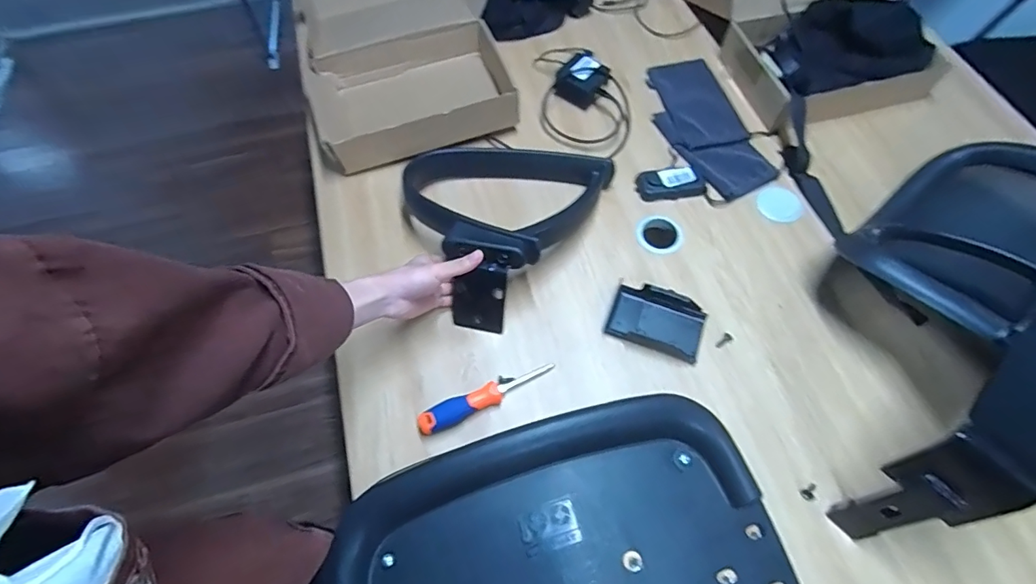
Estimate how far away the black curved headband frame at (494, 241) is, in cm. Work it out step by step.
Opposite edges: (402, 176), (613, 176)
Physical size across the view ≈ 31.0 cm
Apparent size = 613 - 402 = 211 px
Focal length ≈ 480 px
Depth = focal length * physical size / apparent size = 480 * 31.0 / 211 = 70.5 cm
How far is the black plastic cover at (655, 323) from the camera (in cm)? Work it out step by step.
Opposite edges: (612, 302), (702, 334)
Physical size across the view ≈ 13.0 cm
Apparent size = sqrt((702 - 612)^2 + (334 - 302)^2) = 96 px
Depth = focal length * physical size / apparent size = 480 * 13.0 / 96 = 65.0 cm
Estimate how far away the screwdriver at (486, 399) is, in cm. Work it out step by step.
Opposite edges: (418, 428), (554, 364)
Physical size across the view ≈ 19.0 cm
Apparent size = sqrt((554 - 418)^2 + (428 - 364)^2) = 150 px
Depth = focal length * physical size / apparent size = 480 * 19.0 / 150 = 60.8 cm
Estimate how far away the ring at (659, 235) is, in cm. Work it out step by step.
Opposite edges: (636, 235), (682, 235)
Physical size across the view ≈ 7.0 cm
Apparent size = 682 - 636 = 46 px
Depth = focal length * physical size / apparent size = 480 * 7.0 / 46 = 73.0 cm
